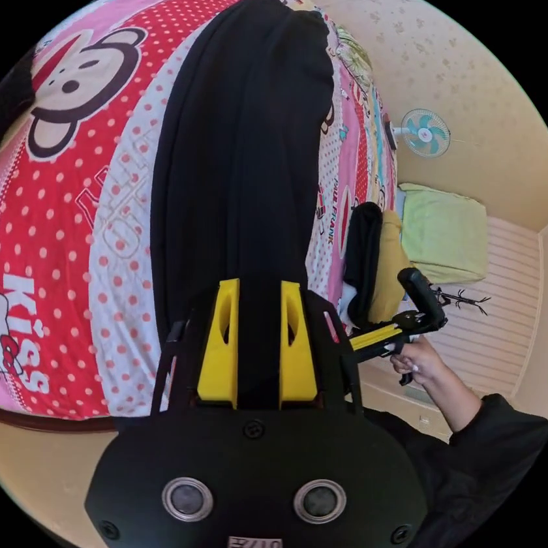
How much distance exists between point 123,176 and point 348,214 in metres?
0.49

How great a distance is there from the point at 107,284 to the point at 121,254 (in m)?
0.03

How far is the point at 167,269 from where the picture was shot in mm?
155

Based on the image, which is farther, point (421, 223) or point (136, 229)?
point (421, 223)

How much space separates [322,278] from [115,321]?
38.0 cm

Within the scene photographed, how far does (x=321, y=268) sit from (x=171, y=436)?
15.44 inches

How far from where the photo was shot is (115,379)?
0.12 meters

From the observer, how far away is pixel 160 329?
15.2 cm

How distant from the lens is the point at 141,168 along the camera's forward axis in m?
0.13

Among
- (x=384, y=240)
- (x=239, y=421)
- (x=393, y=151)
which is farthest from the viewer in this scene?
(x=393, y=151)

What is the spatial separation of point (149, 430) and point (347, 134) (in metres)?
0.64

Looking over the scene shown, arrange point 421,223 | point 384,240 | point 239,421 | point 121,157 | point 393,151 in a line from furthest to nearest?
point 421,223, point 393,151, point 384,240, point 121,157, point 239,421

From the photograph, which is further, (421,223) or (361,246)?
(421,223)

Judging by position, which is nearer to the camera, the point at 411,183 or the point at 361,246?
the point at 361,246

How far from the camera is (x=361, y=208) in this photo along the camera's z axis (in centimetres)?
47.5

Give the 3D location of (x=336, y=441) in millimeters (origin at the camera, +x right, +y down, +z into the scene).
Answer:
(20, 50, 40)

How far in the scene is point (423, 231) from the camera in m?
1.40

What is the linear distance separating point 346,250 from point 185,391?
1.593 feet

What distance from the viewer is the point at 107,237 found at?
0.12 meters

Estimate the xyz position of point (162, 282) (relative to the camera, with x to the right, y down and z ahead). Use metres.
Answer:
(-0.105, 0.007, 0.153)

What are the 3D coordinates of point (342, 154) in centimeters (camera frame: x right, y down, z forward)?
(18.1, -31.3, 41.3)

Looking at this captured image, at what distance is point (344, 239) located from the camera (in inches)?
18.37

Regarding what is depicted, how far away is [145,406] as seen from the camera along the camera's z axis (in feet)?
0.48
